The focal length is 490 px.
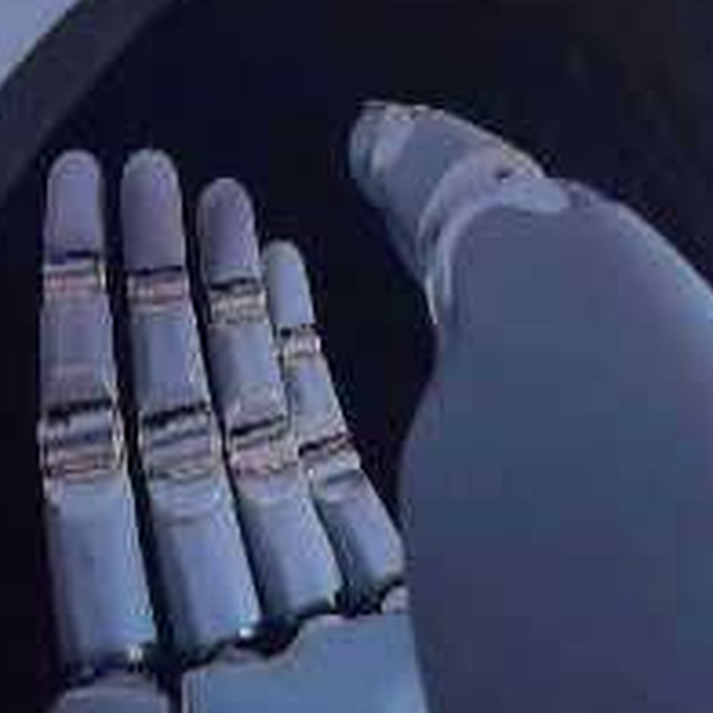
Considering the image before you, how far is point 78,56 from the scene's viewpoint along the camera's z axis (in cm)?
25.1

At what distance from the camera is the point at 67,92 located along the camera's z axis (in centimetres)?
25.9

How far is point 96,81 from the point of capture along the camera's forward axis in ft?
0.919

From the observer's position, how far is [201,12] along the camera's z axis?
32.2cm

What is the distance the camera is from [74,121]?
0.273 meters

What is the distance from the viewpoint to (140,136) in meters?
0.301

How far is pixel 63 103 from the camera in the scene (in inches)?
10.29

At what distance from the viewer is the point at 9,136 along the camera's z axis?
227mm

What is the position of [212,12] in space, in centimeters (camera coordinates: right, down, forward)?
(-11.3, -20.2, 32.7)

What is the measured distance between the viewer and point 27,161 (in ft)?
0.830
